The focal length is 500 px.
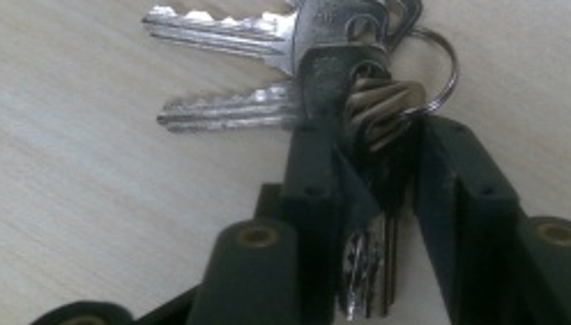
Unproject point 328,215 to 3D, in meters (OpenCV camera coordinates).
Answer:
(0.006, 0.008, 0.074)

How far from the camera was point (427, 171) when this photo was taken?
8.8cm

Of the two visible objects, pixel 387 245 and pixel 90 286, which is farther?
pixel 90 286

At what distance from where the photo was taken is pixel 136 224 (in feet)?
0.423

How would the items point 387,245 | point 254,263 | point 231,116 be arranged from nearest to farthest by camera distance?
point 254,263
point 387,245
point 231,116

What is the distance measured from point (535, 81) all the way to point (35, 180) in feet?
0.400

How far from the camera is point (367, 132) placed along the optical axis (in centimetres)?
8.9

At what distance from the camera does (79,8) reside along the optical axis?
0.386ft

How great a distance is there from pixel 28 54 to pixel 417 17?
0.299ft

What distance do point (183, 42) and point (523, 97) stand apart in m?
0.079

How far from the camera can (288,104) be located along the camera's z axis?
0.316 feet

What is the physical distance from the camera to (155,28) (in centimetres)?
11.5

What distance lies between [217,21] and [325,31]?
34 millimetres

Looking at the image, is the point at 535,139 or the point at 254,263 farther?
the point at 535,139

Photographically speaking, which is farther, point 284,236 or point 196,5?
point 196,5

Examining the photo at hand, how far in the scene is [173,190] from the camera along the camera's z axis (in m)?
0.126

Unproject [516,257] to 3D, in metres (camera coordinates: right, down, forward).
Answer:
(0.032, 0.013, 0.068)

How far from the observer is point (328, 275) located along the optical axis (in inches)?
3.03

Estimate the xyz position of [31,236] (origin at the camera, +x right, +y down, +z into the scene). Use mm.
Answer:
(-63, 18, 134)

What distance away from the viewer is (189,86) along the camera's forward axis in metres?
0.119

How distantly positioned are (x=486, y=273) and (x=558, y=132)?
0.178ft

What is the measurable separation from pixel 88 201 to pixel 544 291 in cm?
10.6

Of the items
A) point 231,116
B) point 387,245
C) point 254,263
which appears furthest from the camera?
point 231,116
